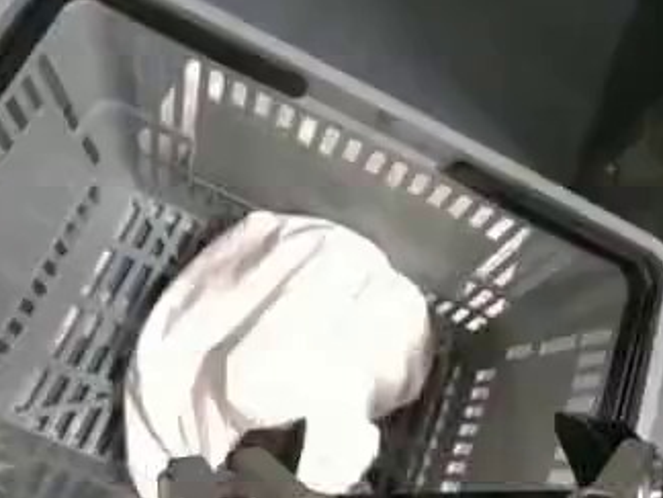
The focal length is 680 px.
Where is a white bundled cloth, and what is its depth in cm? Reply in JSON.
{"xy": [285, 353], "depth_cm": 53.2}
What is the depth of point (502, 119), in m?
0.752
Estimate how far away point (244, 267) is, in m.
0.556
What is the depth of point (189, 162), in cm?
56.3
